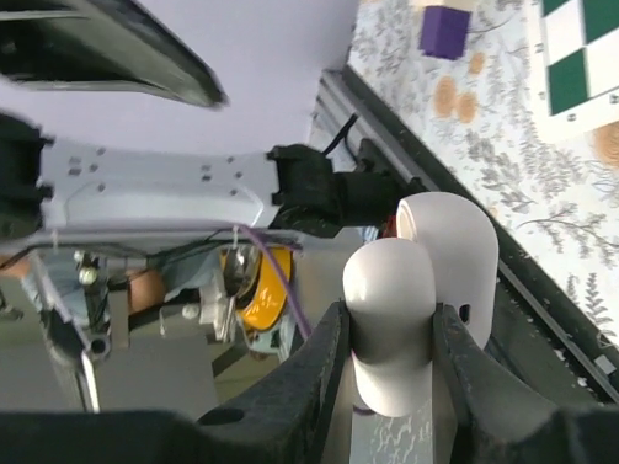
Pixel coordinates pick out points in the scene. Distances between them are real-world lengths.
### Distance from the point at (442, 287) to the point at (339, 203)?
The Euclidean distance from the point at (339, 203) to the point at (442, 287) measures 42.5cm.

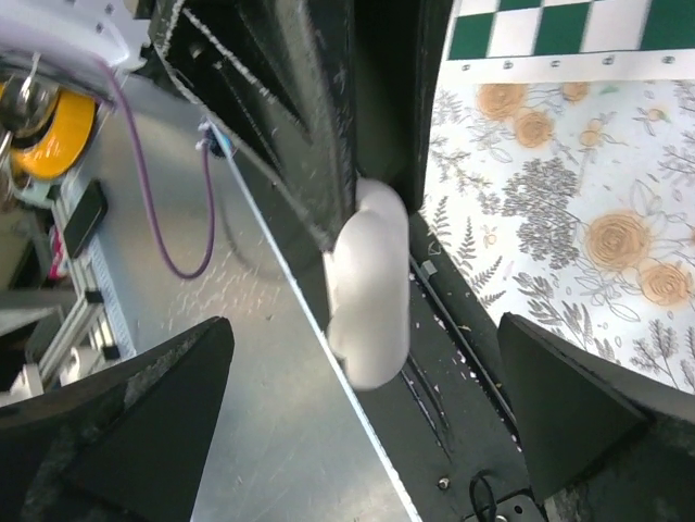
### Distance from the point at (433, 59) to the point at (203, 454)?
The Euclidean distance from the point at (203, 454) to the point at (433, 59) measures 13.4cm.

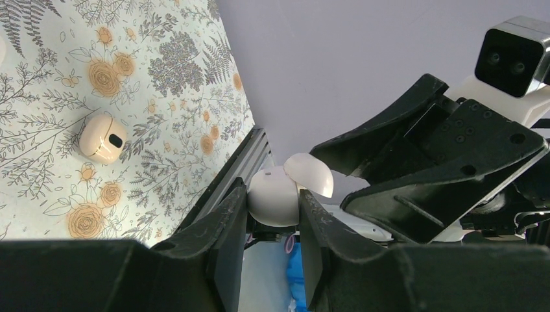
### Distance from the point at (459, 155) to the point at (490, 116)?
The Euclidean distance from the point at (490, 116) to the point at (459, 155) measures 3.2cm.

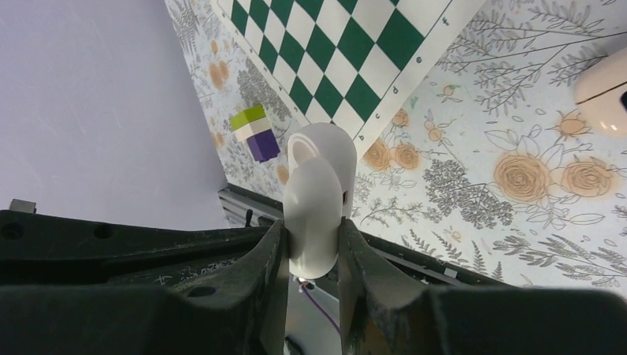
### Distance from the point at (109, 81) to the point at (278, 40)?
The Euclidean distance from the point at (278, 40) to the point at (109, 81) measures 45.0cm.

